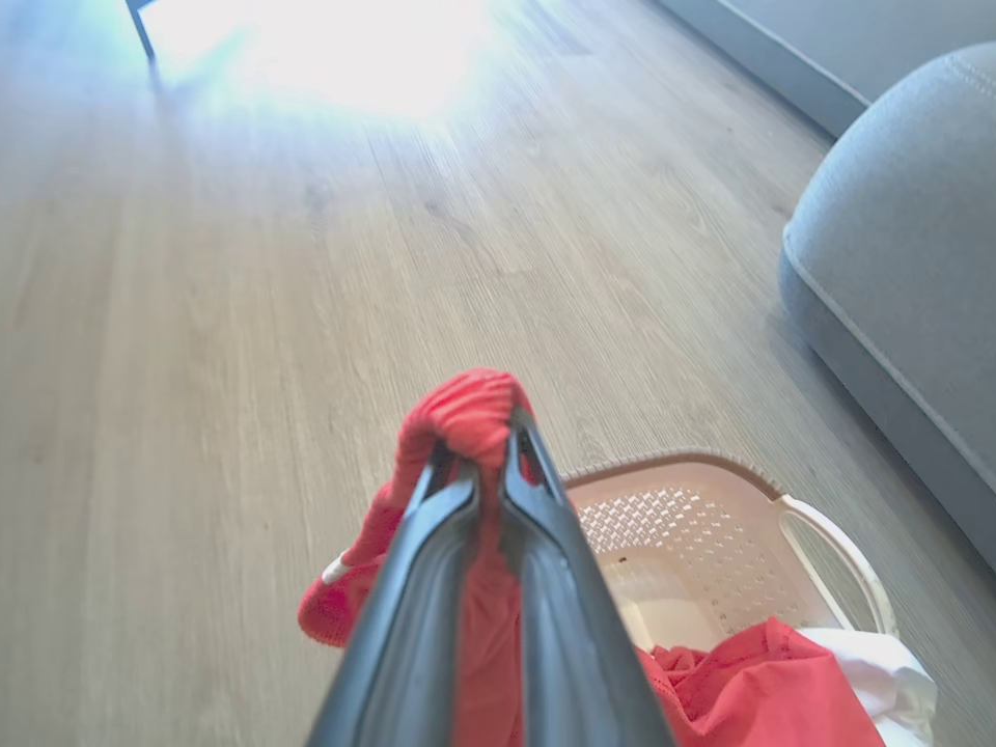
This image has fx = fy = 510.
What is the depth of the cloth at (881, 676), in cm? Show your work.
True span ≈ 3.8 cm
Endpoints: (857, 695), (911, 654)
Span in the image = √((911 - 857)² + (695 - 654)²) = 68 px
Depth = focal length × true span / span in the image = 510 × 3.8 / 68 = 28.5 cm
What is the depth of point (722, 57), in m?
1.146
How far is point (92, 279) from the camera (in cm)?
62.4
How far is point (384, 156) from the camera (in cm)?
82.1
